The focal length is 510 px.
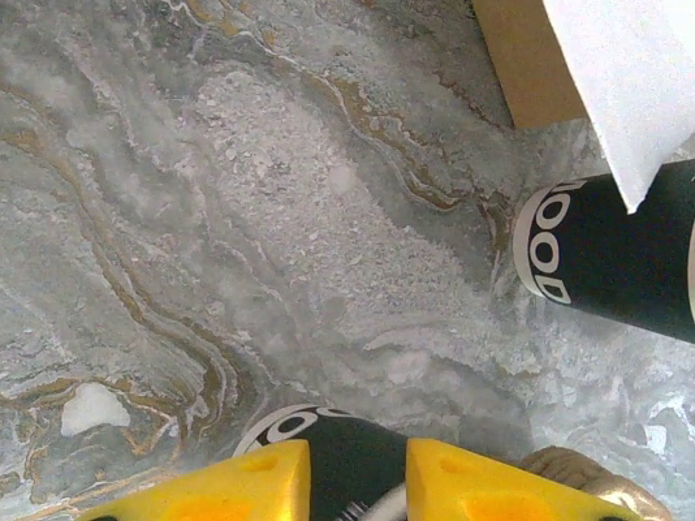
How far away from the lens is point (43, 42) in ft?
0.523

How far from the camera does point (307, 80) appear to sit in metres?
0.204

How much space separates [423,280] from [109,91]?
0.490 feet

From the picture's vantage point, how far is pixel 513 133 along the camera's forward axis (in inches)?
10.32

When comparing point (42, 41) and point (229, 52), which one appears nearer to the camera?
point (42, 41)

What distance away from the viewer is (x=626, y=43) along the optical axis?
0.190m

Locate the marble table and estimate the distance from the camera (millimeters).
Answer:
(189, 252), 186 millimeters

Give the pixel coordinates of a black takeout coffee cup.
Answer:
[332, 434]

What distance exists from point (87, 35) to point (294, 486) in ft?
0.521

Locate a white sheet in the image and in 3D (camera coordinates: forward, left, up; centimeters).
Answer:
(656, 55), at (20.2, -12.2, 8.1)

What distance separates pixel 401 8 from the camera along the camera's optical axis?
22.3 cm

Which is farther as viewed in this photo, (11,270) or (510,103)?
(510,103)

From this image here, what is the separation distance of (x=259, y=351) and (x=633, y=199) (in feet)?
0.492

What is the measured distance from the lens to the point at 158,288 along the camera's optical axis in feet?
0.596

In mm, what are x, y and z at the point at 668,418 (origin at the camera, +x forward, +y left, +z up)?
(360, -232, -114)

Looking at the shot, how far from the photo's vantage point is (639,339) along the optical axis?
1.096ft

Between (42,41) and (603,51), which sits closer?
(42,41)

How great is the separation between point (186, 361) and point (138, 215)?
5.6 centimetres

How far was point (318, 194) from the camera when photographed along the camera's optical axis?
21.0cm

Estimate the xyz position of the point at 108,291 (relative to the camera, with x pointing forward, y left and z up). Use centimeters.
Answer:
(17.4, 8.2, -1.1)
